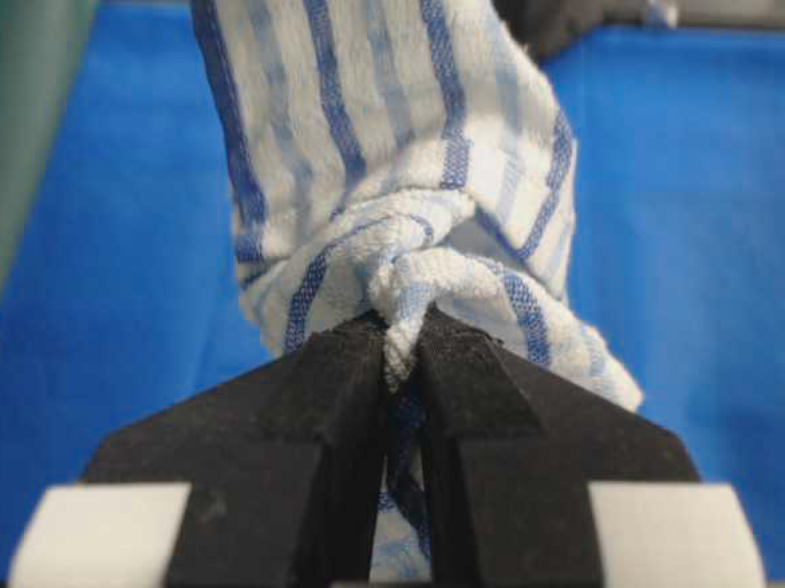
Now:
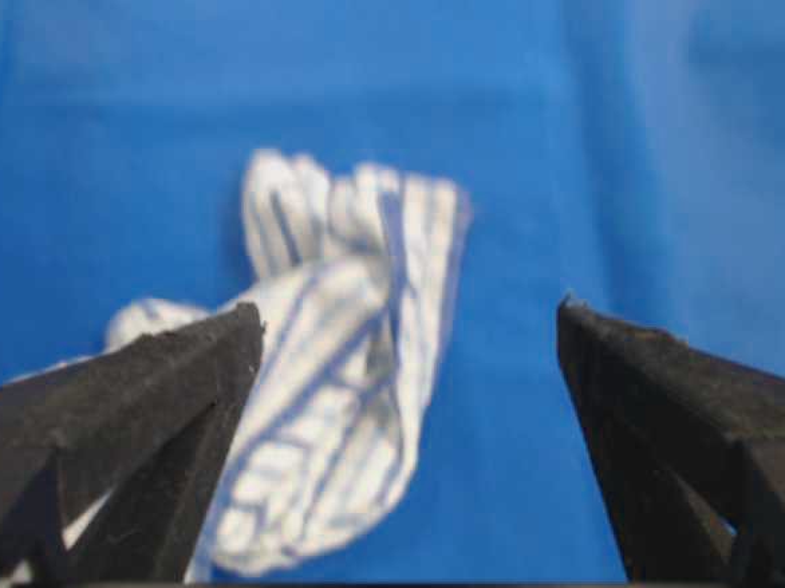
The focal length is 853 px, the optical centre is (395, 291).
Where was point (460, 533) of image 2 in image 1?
out of view
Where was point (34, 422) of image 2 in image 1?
on the gripper
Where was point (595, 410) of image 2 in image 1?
on the gripper
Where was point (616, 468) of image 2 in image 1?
on the gripper
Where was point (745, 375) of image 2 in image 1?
on the gripper
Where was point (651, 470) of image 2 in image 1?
on the gripper
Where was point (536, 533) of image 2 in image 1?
out of view
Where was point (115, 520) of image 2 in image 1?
on the gripper
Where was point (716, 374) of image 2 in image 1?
on the gripper
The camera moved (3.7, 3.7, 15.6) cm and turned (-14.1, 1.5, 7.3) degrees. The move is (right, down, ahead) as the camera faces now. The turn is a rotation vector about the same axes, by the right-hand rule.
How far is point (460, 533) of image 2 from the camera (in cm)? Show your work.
Match in image 1: out of view, so can't triangulate
Depth by eye: about 36.7 cm
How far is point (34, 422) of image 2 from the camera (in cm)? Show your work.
Match in image 1: it moves with the camera, so can't triangulate
Depth by eye: about 9.9 cm
